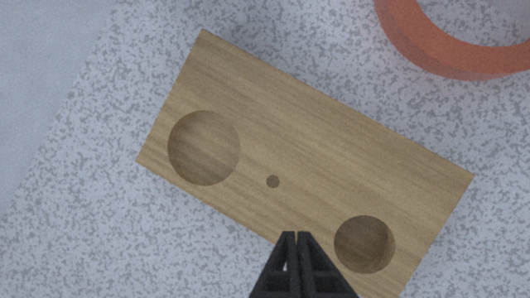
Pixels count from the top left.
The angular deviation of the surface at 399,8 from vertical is 90 degrees.
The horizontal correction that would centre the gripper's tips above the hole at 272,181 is 21 millimeters.
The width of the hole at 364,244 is 28 millimeters.
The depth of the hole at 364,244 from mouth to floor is 19 millimeters.
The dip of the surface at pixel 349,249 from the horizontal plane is 0 degrees.
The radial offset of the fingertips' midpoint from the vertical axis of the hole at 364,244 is 32 millimeters.
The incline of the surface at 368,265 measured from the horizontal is 90 degrees.
